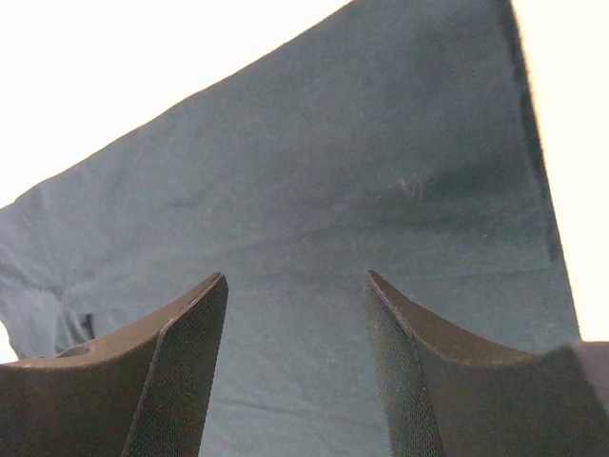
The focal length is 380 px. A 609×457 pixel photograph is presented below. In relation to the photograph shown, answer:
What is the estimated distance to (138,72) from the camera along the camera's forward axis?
0.24m

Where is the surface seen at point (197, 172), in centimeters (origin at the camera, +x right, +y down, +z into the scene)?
(-7.3, -3.9, 25.1)

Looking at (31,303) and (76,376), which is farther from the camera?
(31,303)

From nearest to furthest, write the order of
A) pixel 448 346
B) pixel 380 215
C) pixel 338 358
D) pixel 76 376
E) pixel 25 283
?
pixel 76 376 < pixel 448 346 < pixel 380 215 < pixel 338 358 < pixel 25 283

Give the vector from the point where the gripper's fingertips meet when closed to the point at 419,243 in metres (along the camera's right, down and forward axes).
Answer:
(0.064, -0.013, 0.047)

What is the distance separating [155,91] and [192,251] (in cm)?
11.4

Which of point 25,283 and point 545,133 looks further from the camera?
point 25,283

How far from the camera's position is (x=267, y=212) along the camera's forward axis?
0.23m

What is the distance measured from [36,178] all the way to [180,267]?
0.595 feet

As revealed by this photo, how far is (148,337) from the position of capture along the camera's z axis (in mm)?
85

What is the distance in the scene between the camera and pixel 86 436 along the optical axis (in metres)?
0.06

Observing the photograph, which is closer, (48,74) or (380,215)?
(380,215)

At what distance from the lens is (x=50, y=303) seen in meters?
0.42

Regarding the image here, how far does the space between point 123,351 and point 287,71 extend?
0.16 meters

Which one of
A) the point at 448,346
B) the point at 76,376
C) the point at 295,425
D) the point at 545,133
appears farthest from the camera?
the point at 295,425

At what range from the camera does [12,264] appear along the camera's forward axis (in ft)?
1.45

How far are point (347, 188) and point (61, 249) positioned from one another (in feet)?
1.04

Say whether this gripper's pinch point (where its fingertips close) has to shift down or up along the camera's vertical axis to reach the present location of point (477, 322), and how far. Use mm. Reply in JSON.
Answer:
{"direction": "down", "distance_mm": 30}

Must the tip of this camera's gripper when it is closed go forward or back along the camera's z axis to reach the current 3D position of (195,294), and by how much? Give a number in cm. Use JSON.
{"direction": "back", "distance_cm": 3.0}

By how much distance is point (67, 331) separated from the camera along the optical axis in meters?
0.43

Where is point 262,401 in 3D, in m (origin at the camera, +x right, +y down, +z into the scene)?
(-0.038, 0.147, 0.324)

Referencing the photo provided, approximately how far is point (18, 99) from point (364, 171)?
309mm

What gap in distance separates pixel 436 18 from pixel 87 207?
0.30 m

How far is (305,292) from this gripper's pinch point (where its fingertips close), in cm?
10.2

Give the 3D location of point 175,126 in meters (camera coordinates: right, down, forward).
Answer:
(-0.086, -0.069, 0.246)

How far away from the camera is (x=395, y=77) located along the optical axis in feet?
0.57

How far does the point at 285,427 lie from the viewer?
12.76 inches
